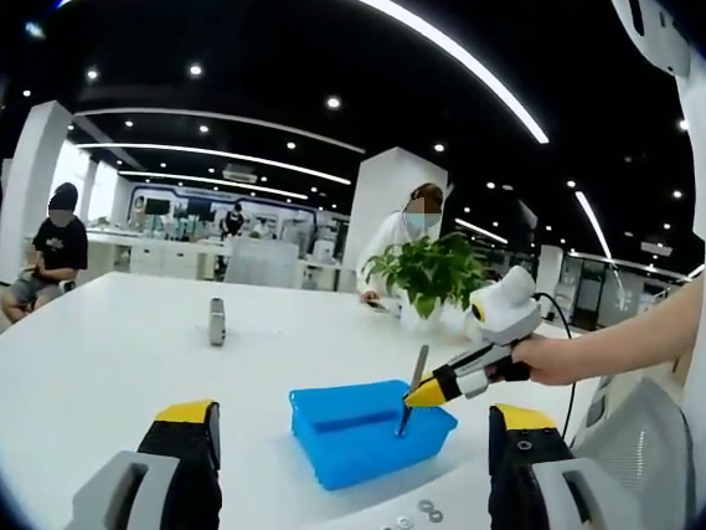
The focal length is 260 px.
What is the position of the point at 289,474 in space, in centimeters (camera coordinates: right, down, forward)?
(-6.4, 20.6, 19.1)

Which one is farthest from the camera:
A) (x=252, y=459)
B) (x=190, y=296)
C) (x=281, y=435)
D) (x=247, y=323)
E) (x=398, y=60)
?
(x=398, y=60)

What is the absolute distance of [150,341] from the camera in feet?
1.222

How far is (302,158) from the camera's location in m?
4.494

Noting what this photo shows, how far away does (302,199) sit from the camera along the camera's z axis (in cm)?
499.4

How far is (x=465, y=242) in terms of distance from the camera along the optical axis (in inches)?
30.35

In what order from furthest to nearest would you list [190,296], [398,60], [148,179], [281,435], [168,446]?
1. [148,179]
2. [398,60]
3. [190,296]
4. [281,435]
5. [168,446]

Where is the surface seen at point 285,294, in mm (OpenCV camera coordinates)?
(-275, 121, 1044)

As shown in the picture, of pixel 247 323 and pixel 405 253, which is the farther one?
pixel 405 253

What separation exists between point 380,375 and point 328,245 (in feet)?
10.754

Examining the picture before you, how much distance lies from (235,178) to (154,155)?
1956 millimetres

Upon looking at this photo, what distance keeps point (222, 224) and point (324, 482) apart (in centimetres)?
517.1

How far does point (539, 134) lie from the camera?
5.301 feet

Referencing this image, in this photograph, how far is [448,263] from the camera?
72.9 cm

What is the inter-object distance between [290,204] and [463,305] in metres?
4.764

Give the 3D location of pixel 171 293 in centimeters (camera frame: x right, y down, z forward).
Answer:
(-59.8, 8.5, 70.9)

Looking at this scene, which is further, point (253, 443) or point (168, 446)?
point (253, 443)

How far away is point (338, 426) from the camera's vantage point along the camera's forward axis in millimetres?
283

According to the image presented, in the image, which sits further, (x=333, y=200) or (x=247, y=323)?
(x=333, y=200)

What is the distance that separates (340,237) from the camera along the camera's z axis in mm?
4740

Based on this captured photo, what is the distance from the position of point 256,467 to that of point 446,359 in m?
0.526

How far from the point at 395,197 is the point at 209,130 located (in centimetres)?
317.3

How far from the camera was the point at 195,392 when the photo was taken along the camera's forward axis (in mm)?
284
